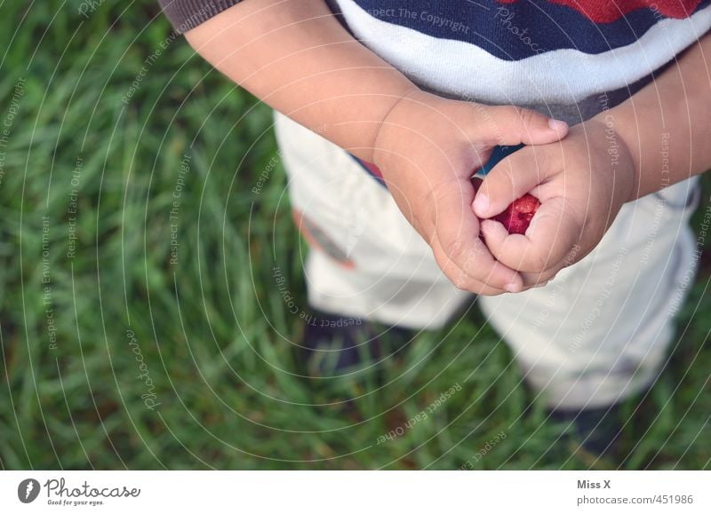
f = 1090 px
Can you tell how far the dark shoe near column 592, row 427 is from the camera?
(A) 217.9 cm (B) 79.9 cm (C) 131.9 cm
B
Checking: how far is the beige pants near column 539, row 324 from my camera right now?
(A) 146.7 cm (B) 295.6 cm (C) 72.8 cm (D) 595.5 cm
C
